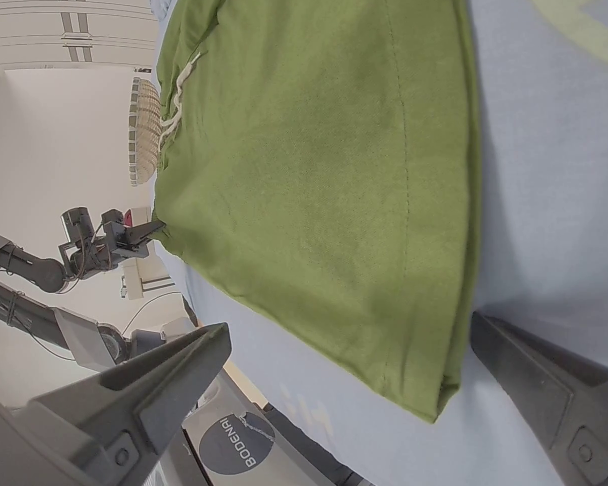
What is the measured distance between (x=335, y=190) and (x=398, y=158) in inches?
1.24

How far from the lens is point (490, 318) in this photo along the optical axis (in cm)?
6.6

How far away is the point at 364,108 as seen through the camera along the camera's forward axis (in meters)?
0.083

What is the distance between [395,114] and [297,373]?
16.8cm

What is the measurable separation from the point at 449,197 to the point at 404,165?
18mm

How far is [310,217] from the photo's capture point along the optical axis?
11.7 cm

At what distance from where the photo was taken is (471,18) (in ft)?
0.152

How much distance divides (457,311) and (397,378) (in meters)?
0.034

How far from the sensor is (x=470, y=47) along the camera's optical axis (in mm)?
49

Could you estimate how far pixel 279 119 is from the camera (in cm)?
12.2

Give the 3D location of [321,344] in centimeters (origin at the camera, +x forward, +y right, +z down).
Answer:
(11.8, 0.7, 4.6)

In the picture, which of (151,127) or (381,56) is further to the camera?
(151,127)

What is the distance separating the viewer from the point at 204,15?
0.607 ft

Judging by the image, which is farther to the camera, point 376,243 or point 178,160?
point 178,160

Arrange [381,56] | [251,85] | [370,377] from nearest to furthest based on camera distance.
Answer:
1. [381,56]
2. [370,377]
3. [251,85]

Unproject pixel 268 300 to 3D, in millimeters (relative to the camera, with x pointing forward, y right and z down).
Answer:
(155, -21, 34)

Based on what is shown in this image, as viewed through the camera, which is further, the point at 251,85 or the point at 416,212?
the point at 251,85

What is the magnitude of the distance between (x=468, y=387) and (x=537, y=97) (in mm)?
92

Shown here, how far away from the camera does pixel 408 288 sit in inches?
3.19

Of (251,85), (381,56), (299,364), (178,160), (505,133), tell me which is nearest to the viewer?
(505,133)

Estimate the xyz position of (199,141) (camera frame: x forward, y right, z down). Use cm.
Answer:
(23.9, -10.6, -9.6)

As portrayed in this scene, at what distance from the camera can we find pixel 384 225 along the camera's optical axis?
0.087m

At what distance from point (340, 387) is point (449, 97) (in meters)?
0.144
